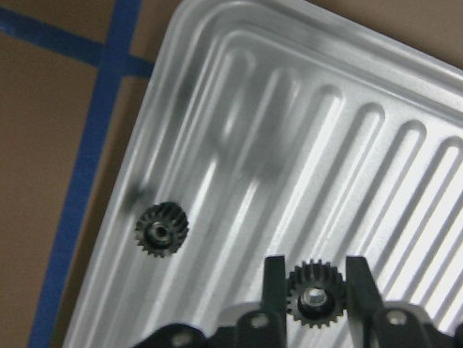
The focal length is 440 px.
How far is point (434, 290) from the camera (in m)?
0.216
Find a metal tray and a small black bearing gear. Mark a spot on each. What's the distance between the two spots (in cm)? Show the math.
Metal tray: pixel (305, 136), depth ≈ 19.1 cm
Small black bearing gear: pixel (161, 229), depth ≈ 19.2 cm
Offset in the image plane ≈ 7.5 cm
Depth offset = 19.2 − 19.1 = 0.1 cm
Straight-line distance = √(offset in the image plane² + depth offset²) = √(7.5² + 0.1²) = 7.5 cm
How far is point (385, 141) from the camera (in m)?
0.193
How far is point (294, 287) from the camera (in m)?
0.138
